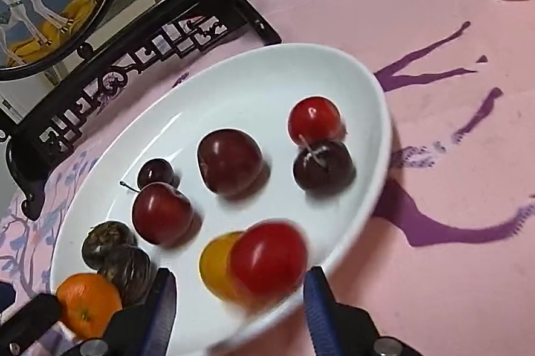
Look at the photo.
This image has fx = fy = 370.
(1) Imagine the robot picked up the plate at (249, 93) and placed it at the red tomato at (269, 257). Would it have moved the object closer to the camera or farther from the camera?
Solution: Closer
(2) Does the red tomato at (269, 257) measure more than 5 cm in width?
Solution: No
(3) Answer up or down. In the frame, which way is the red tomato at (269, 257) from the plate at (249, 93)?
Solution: Down
